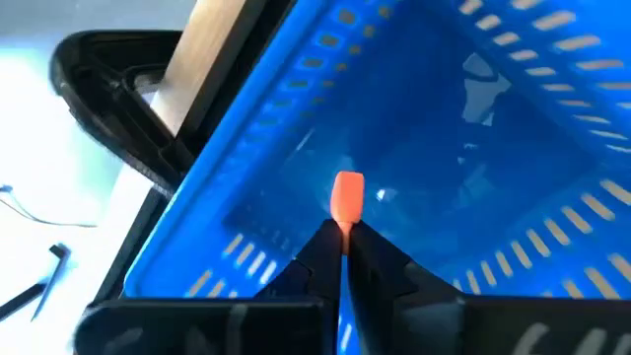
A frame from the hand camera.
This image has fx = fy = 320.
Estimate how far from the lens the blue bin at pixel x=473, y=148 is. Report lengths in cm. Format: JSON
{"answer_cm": 11.6}
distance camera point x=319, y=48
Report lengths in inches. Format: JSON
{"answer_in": 3.3}
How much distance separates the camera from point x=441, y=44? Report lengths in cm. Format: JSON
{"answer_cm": 10.6}
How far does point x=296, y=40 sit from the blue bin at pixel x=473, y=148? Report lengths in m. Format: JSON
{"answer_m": 0.078}
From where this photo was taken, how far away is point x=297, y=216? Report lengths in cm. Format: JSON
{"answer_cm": 14.7}
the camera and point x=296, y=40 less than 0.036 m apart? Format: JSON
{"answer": false}
